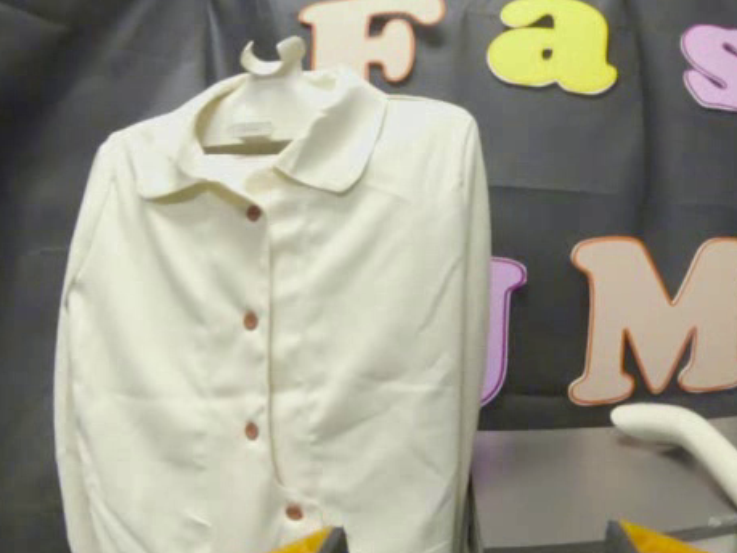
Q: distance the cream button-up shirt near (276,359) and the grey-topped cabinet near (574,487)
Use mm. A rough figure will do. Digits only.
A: 277
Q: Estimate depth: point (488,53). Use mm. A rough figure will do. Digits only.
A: 809
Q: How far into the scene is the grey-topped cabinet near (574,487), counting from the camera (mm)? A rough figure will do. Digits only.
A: 380
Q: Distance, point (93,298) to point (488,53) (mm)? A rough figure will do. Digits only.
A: 746
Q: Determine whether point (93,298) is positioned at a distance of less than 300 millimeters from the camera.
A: No
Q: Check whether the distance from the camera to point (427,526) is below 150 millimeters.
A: No
